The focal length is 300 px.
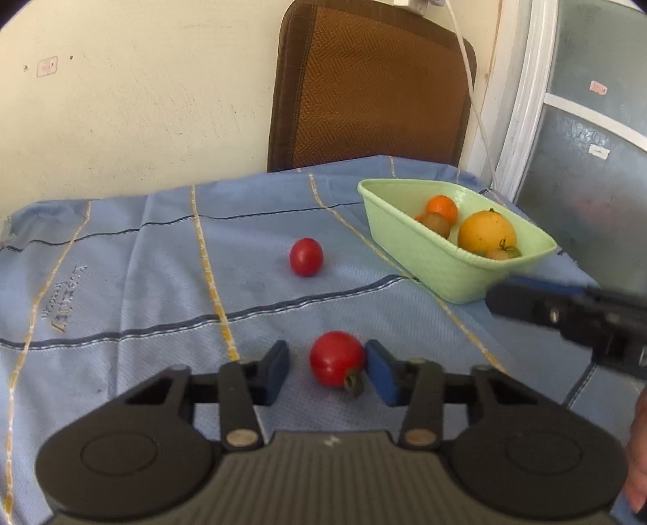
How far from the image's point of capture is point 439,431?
6.1cm

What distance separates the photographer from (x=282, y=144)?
15.08 inches

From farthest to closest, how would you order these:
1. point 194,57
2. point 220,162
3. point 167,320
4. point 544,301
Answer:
point 220,162, point 194,57, point 167,320, point 544,301

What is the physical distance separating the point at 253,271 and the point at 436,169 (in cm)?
41.7

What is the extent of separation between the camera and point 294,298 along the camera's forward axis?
8.39 inches

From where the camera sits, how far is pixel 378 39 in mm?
323

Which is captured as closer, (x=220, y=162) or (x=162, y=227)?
(x=162, y=227)

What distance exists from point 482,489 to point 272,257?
0.762 ft

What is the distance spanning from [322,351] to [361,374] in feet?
0.096

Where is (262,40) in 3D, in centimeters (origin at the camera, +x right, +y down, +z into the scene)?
(-8.8, -30.7, 29.2)

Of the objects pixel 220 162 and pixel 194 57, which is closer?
pixel 194 57

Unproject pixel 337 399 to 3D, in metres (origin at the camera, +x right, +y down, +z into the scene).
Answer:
(0.003, 0.064, 0.151)

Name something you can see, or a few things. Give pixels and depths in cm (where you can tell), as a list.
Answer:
- red tomato (337, 358): 14.7 cm
- large yellow fruit (487, 232): 24.9 cm
- pale green tray (437, 267): 21.9 cm
- blue tablecloth (142, 283): 20.0 cm
- white cable (469, 81)

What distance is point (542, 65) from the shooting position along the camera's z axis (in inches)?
13.69

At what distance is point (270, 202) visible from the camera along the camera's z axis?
35.5cm

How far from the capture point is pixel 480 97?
48.5 cm

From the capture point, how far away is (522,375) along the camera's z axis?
0.174 metres

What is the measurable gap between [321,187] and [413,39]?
28.3 centimetres
